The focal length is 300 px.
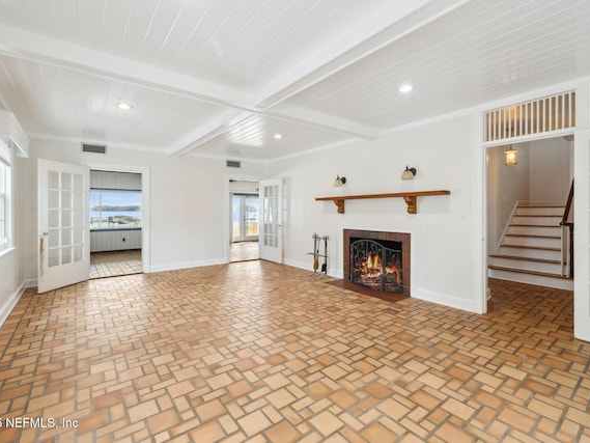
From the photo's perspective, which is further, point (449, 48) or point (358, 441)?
point (449, 48)

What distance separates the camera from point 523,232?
19.9 feet

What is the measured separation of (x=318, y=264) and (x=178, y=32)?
15.4ft

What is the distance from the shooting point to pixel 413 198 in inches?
171

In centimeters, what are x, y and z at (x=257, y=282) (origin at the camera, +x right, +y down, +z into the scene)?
(-66, 108, 528)

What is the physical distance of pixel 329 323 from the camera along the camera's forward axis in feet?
11.1

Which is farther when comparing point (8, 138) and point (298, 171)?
point (298, 171)

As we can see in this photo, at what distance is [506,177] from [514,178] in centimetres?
54

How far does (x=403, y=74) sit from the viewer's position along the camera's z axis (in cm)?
282

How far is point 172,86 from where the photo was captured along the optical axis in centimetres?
287

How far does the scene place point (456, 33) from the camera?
7.12 ft

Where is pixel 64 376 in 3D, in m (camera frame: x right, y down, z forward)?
(-1.78, 1.19, 2.30)

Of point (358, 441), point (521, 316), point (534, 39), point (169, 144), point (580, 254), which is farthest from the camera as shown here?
point (169, 144)

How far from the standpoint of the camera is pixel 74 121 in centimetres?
441

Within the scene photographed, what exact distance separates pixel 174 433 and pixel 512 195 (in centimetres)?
780

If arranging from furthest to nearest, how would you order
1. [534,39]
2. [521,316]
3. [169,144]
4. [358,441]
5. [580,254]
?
1. [169,144]
2. [521,316]
3. [580,254]
4. [534,39]
5. [358,441]

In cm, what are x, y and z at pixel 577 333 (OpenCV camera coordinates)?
(280, 111, 295)

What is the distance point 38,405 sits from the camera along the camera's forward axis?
1.96 meters

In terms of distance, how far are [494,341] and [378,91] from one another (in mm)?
2804

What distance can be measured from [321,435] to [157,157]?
598 centimetres

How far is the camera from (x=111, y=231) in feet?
31.2

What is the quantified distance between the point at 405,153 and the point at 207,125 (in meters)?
3.01

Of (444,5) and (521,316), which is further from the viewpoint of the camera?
(521,316)
